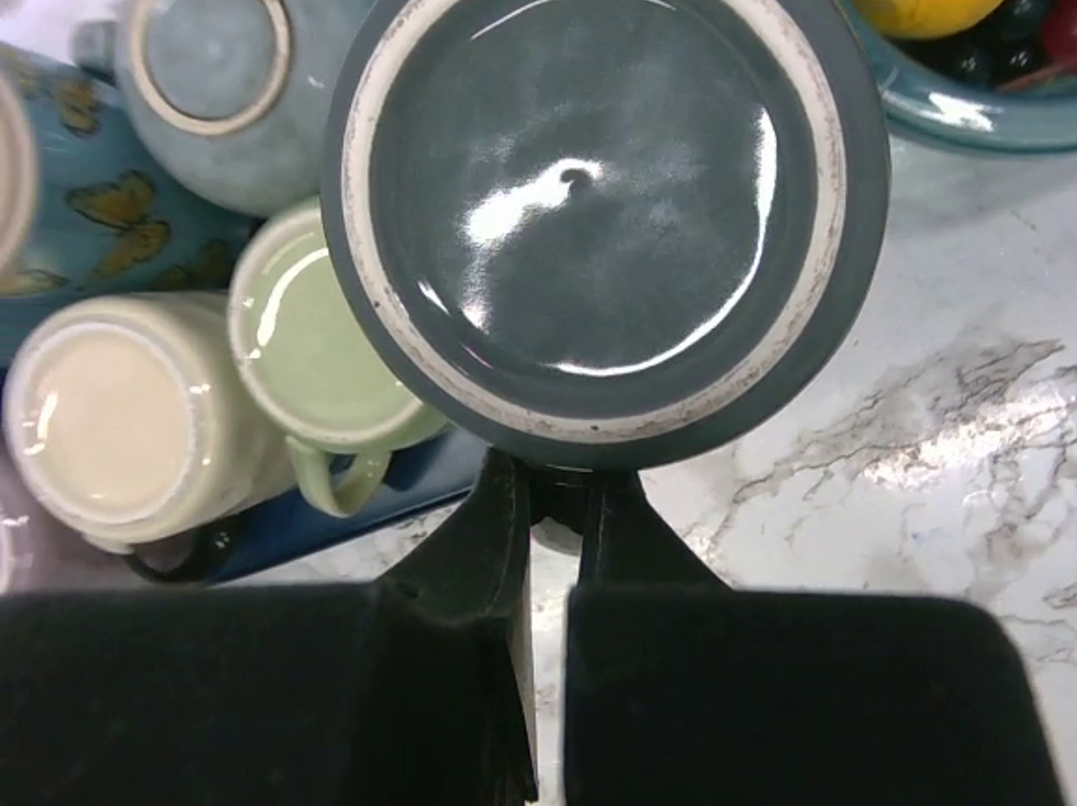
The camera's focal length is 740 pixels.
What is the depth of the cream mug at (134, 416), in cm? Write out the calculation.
Real size ≈ 8.1 cm
Edge pixels: (89, 301), (180, 531)
Size in pixels = √((180 - 89)² + (531 - 301)²) = 247 px
Distance from the camera = focal length · real size / size in pixels = 740 · 8.1 / 247 = 24.3 cm
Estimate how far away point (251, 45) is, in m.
0.217
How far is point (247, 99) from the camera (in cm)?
21.9
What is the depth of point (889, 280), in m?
0.281
